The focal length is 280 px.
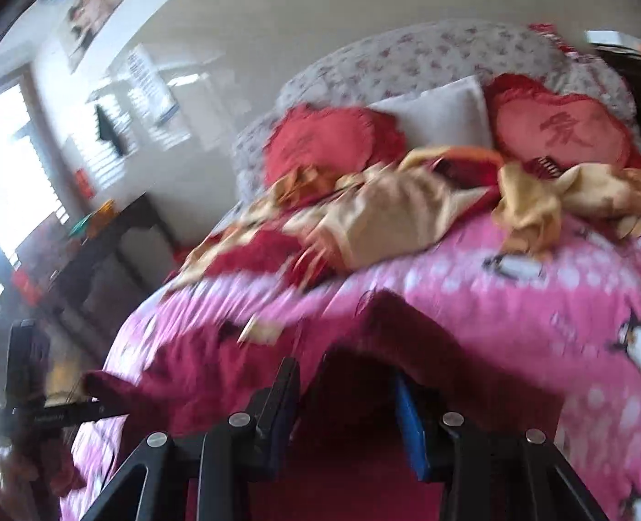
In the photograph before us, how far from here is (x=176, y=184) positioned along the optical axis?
146.5 cm

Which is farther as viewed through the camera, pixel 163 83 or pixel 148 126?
pixel 148 126

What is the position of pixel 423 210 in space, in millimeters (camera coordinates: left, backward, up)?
(-106, -280, 55)

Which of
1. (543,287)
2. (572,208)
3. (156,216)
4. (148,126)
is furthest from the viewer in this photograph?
(156,216)

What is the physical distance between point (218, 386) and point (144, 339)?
9.13 inches

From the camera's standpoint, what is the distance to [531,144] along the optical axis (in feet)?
1.493

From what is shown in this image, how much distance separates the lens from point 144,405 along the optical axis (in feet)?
0.642

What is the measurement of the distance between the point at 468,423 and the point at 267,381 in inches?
6.49

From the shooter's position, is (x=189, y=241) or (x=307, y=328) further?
(x=189, y=241)

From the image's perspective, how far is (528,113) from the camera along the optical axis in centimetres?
46.7

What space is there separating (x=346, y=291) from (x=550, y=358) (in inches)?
6.96

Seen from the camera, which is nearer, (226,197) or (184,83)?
(184,83)

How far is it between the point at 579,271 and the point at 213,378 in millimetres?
328

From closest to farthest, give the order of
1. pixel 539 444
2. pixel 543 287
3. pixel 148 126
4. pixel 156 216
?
pixel 539 444, pixel 543 287, pixel 148 126, pixel 156 216

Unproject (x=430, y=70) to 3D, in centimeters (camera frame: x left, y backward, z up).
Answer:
(-27.3, -58.0, 51.3)

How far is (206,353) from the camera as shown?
0.825 ft

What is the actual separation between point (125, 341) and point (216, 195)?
1150mm

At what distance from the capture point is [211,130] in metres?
1.213

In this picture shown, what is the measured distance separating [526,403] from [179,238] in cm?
193.7

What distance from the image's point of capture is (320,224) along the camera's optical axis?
296 millimetres

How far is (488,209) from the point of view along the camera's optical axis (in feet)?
0.840

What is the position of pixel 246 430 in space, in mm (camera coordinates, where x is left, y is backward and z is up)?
(21, -66, -46)

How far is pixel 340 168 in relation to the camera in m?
0.570
